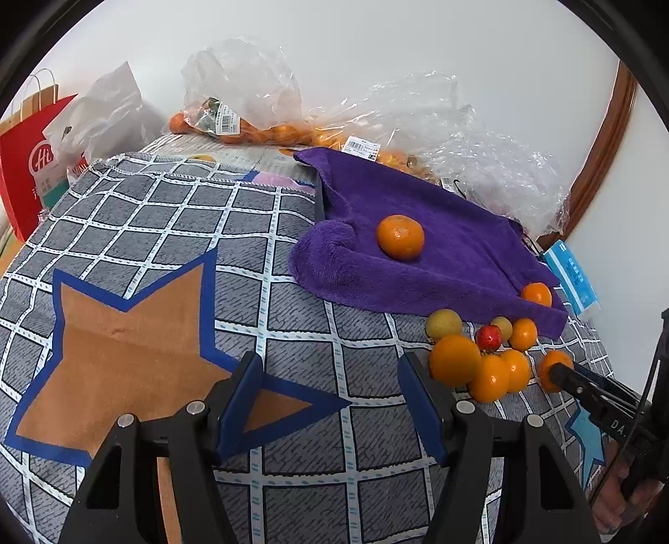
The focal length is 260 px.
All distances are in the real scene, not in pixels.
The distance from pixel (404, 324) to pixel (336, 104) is 0.411 m.
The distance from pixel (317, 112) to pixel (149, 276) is 0.394 m.
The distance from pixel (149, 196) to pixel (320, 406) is 0.228 m.
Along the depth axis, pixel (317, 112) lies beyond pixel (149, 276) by 0.236 m.
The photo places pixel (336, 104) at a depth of 0.372 m.
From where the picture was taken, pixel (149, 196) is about 0.184 m away.
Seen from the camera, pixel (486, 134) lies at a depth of 0.325 m.
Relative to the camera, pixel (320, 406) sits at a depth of 0.116 m.
